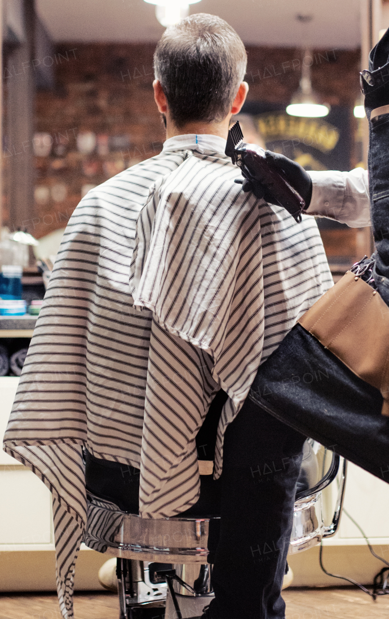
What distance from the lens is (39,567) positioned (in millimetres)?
2617

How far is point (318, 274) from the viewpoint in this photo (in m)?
1.58

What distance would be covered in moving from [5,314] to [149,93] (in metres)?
0.88

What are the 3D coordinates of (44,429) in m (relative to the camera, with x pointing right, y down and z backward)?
(-0.26, 0.21, -1.55)

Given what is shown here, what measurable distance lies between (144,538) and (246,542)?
0.22 meters

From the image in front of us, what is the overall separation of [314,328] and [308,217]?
40 centimetres

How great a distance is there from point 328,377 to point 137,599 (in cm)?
87

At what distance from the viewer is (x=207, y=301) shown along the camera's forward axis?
1421 mm

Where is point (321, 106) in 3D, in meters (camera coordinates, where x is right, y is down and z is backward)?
(0.44, -0.71, -3.01)

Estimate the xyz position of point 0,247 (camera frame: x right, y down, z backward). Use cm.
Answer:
(-65, -21, -301)

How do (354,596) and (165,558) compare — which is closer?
(165,558)

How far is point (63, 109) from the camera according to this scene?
2.95 metres

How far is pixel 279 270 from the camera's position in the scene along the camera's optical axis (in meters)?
1.51

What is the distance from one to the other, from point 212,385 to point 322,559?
1338mm

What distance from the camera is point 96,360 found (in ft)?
5.03

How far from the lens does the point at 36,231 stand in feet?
9.90

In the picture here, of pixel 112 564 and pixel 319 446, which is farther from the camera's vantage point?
pixel 112 564

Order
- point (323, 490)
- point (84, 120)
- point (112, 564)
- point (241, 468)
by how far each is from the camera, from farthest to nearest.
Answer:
point (84, 120)
point (112, 564)
point (323, 490)
point (241, 468)

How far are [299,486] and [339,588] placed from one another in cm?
120

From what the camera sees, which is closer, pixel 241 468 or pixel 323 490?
pixel 241 468

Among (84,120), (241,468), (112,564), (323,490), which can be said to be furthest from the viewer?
(84,120)

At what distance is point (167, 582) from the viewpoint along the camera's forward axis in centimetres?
182

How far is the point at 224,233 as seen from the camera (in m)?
1.47
